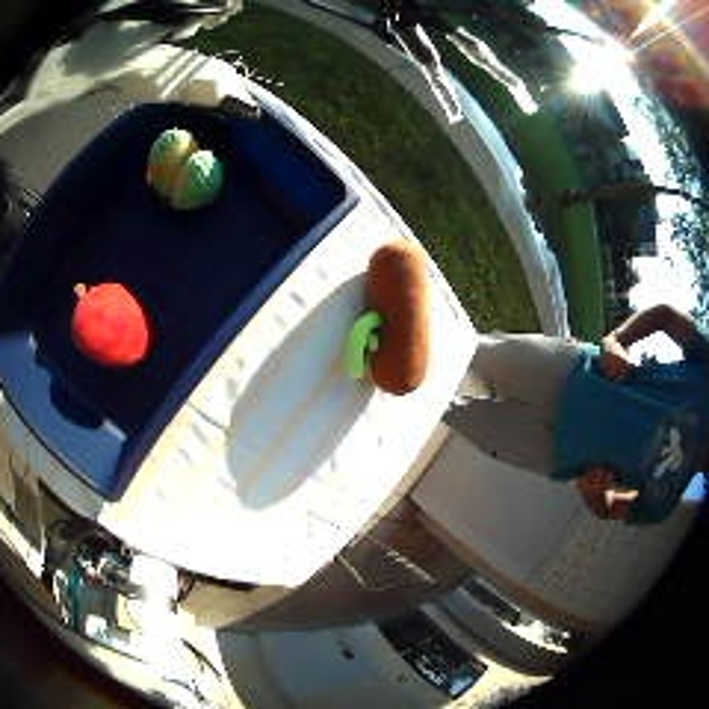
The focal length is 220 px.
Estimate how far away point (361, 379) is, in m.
0.329
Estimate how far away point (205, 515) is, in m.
0.239
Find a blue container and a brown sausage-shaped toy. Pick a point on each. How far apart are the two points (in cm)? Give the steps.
Blue container: pixel (205, 267), depth ≈ 22.6 cm
Brown sausage-shaped toy: pixel (397, 279), depth ≈ 25.5 cm
Gap in the image plane ≈ 22.2 cm
Depth gap = 25.5 - 22.6 = 2.9 cm
Straight-line distance = √(gap in the image plane² + depth gap²) = √(22.2² + 2.9²) = 22.4 cm
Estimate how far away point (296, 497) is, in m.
0.298
